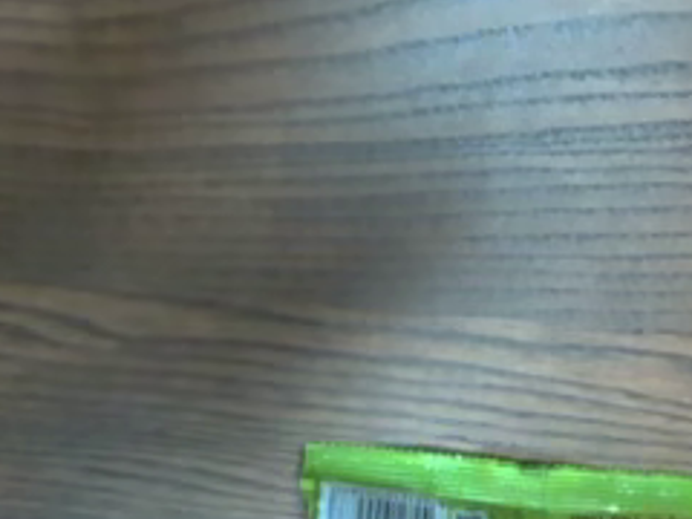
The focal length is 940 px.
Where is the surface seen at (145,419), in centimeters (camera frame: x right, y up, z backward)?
(-5.9, -4.7, -29.3)

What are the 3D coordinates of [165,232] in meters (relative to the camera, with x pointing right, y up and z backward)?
(-0.051, 0.008, -0.279)

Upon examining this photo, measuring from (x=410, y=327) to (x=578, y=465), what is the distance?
72mm

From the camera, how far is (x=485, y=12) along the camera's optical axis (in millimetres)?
265

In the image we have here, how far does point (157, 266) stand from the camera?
0.282 m

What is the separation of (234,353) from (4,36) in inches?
4.34

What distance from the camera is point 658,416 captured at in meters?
0.294

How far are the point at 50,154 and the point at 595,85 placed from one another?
15.8 centimetres

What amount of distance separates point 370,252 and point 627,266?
79mm

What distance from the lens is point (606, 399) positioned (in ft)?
0.959

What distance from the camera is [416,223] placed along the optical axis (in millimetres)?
279

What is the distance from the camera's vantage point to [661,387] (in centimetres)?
29.2

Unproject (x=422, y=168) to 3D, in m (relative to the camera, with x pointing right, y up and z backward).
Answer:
(0.023, 0.027, -0.275)

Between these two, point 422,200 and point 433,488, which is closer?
point 422,200

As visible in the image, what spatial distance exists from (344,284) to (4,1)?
0.123 meters

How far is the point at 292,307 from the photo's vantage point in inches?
11.21

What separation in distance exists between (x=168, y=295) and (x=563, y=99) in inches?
5.11

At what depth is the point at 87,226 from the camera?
279 millimetres

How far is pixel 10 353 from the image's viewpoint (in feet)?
0.944

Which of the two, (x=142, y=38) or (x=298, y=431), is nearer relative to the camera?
(x=142, y=38)

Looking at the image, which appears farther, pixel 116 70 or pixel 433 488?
pixel 433 488
